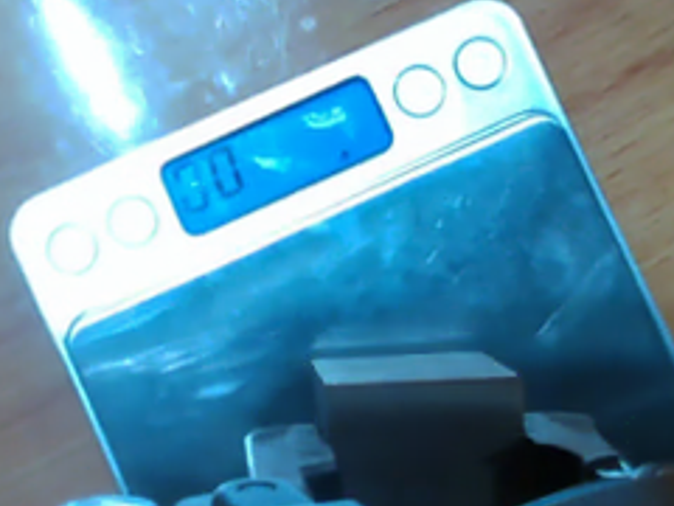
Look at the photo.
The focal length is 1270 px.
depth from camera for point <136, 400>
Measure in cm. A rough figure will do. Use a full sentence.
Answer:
In this image, the depth of point <136, 400> is roughly 23 centimetres.
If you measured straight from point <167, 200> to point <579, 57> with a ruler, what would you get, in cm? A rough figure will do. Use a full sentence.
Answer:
The actual distance between point <167, 200> and point <579, 57> is close to 9 centimetres.
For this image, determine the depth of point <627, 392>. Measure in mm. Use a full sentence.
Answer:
In this image, the depth of point <627, 392> is roughly 244 millimetres.
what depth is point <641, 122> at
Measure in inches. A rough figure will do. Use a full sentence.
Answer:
In camera coordinates, point <641, 122> has a depth of 10 inches.
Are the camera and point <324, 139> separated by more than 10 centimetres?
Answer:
yes
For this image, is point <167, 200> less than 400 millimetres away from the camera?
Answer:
yes
